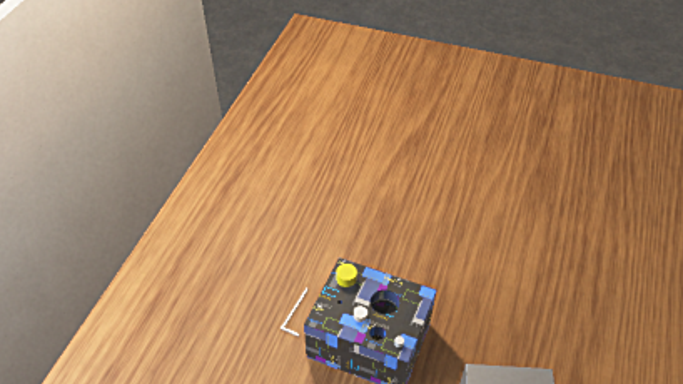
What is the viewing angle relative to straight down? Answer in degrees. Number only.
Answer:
43
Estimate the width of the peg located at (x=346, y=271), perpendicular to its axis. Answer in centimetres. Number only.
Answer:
2.1
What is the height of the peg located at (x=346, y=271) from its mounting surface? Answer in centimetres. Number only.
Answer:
1.3
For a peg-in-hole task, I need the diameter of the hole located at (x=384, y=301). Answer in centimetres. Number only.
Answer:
3.1
